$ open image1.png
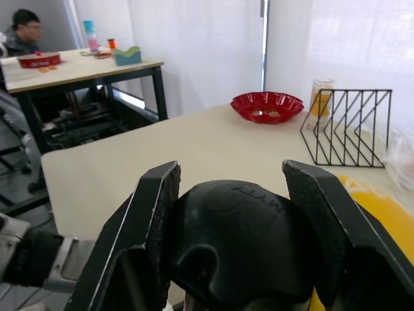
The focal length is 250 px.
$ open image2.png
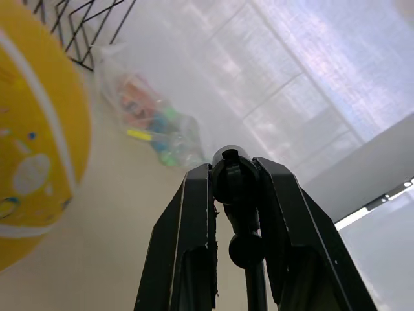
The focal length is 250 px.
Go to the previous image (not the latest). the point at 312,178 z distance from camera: 74 mm
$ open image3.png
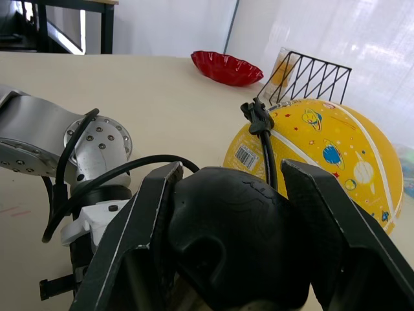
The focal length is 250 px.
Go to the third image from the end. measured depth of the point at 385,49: 771 mm
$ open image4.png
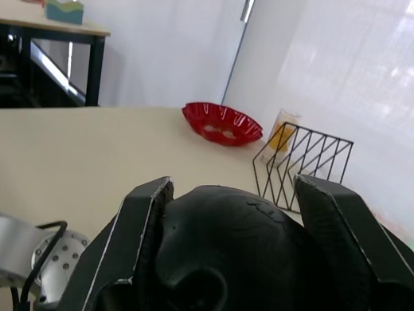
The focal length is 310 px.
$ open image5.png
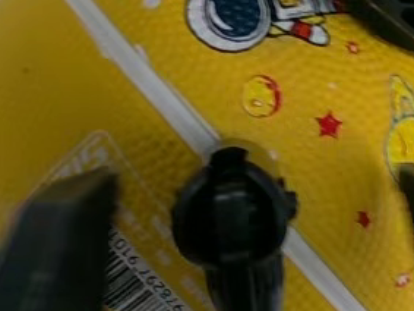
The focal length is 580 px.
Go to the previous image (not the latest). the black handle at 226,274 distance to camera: 62 mm
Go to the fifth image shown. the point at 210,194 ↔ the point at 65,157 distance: 34 mm
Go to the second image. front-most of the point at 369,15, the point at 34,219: The point at 34,219
